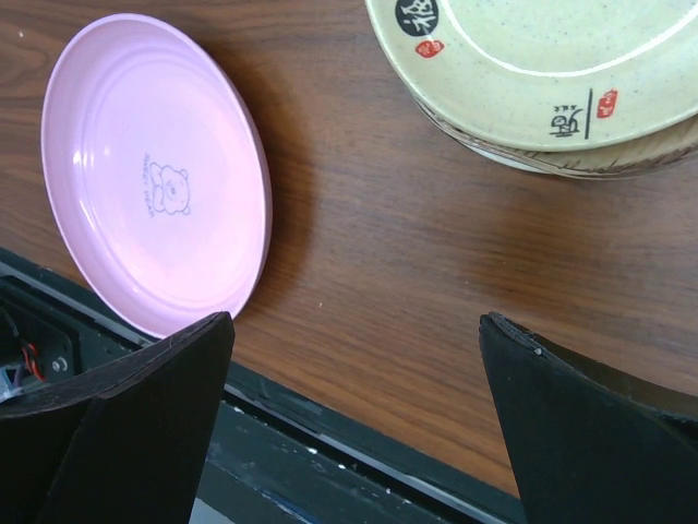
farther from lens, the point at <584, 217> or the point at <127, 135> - The point at <127, 135>.
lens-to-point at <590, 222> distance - 7.3 in.
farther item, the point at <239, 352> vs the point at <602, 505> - The point at <239, 352>.
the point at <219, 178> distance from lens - 10.5 in.
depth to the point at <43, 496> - 2.5 in.
